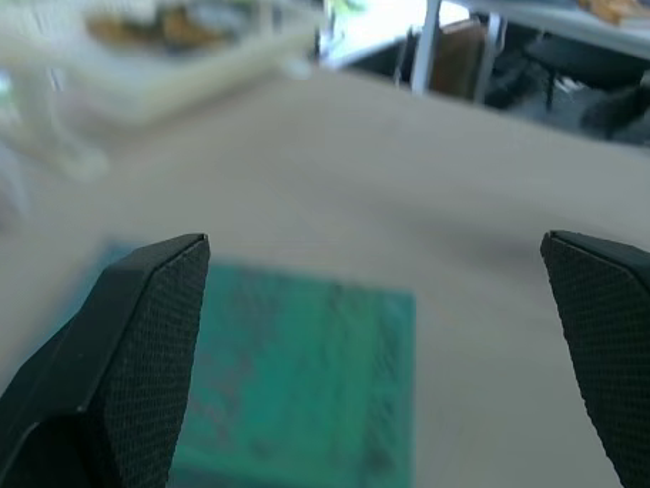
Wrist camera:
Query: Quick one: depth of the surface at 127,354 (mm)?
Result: I'd estimate 67 millimeters.
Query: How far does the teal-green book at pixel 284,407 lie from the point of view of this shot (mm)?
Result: Somewhere near 301 millimeters.
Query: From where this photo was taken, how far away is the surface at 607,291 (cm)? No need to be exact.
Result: That's 8 centimeters.
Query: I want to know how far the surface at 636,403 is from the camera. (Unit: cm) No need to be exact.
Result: About 8 centimeters from the camera.
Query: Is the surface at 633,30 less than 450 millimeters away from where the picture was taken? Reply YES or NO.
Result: NO
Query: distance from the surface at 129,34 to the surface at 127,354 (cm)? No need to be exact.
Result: They're about 58 centimeters apart.
